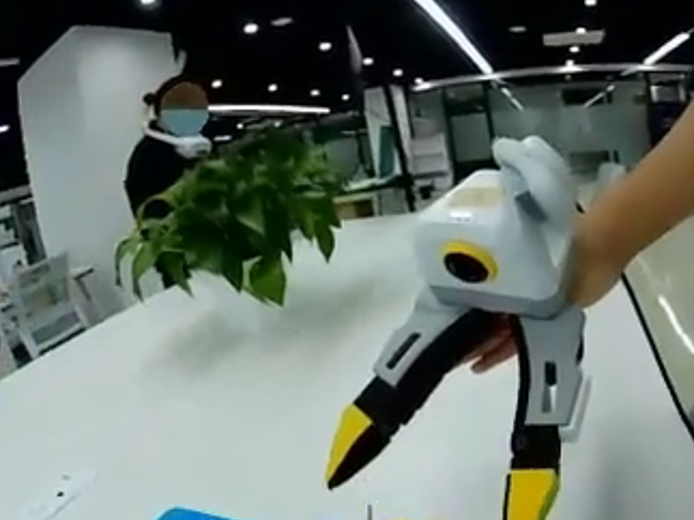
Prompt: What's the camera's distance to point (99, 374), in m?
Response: 0.708 m.

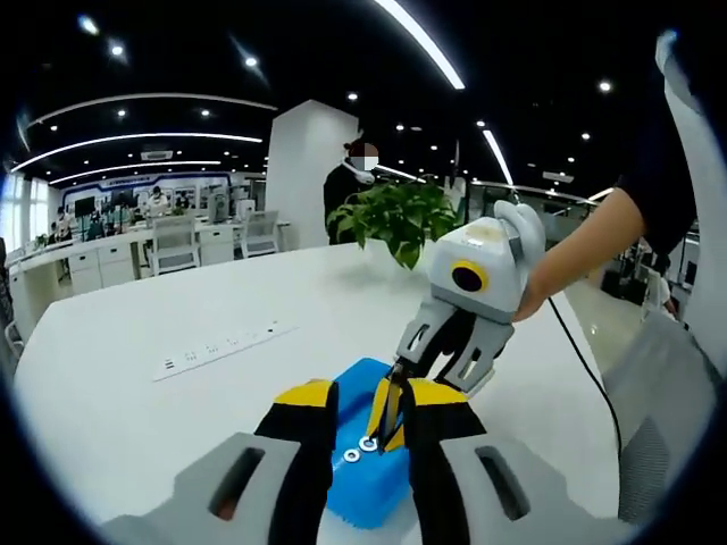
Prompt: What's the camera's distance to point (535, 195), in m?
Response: 4.598 m.

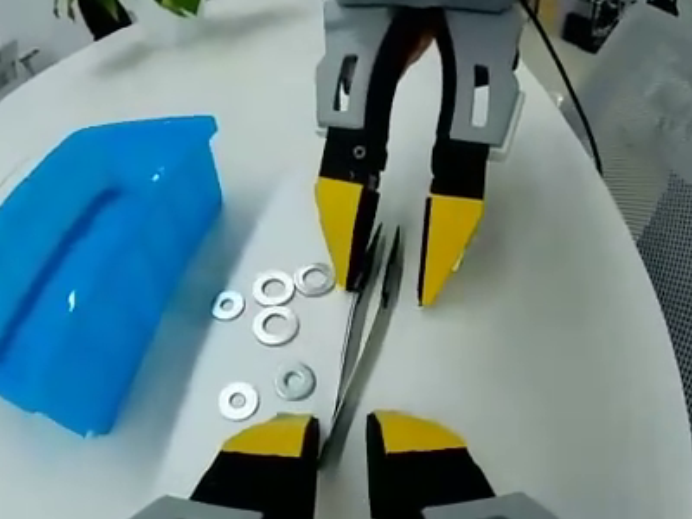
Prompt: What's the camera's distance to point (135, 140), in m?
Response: 0.193 m.

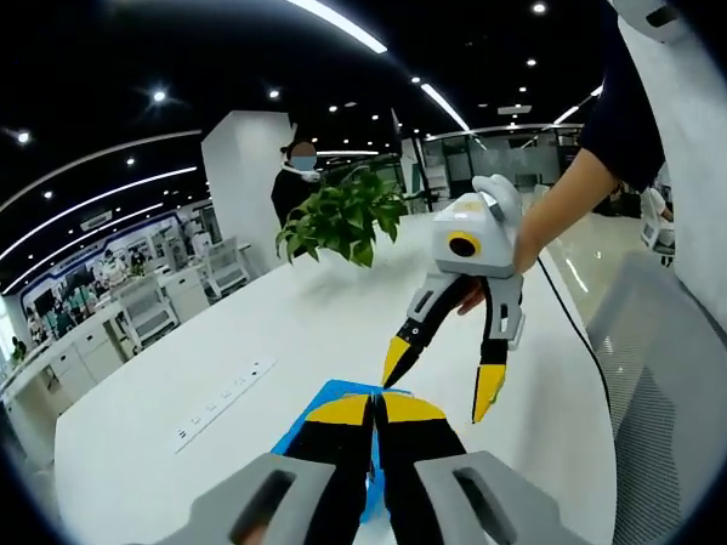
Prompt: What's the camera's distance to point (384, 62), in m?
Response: 2.679 m.

